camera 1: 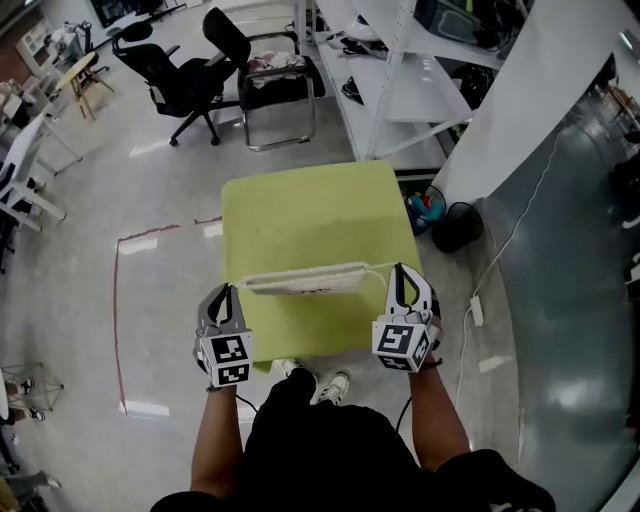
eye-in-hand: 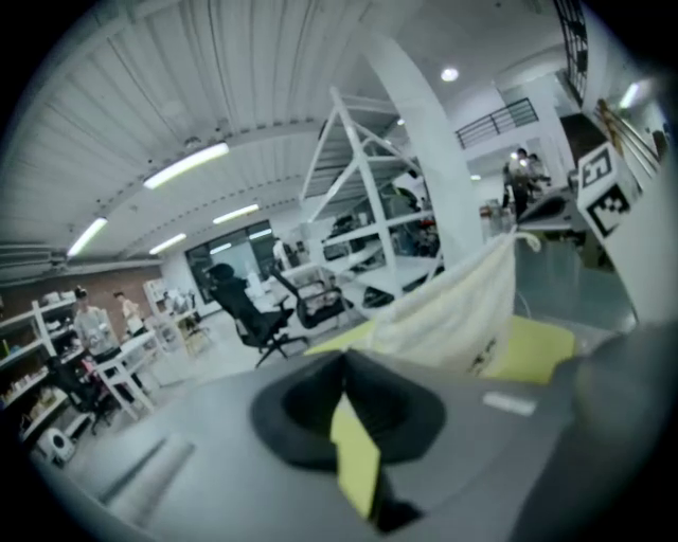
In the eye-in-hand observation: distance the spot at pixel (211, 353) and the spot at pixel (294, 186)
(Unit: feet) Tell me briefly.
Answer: About 13.4 ft.
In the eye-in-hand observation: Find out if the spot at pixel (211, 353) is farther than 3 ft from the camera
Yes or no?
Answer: yes
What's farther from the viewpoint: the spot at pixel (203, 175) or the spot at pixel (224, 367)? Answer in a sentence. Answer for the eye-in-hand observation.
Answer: The spot at pixel (203, 175) is deeper.
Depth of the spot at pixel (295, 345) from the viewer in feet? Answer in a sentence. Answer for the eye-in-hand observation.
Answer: It's about 5.7 ft away.
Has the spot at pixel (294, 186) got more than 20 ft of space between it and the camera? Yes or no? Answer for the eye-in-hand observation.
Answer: no
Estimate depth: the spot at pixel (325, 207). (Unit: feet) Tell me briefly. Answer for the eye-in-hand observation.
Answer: Approximately 5.8 ft.
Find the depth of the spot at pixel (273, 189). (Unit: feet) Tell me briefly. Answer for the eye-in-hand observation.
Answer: 11.7 ft or so.
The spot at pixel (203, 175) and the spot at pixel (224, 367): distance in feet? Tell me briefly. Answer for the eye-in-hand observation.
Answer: approx 10.3 ft
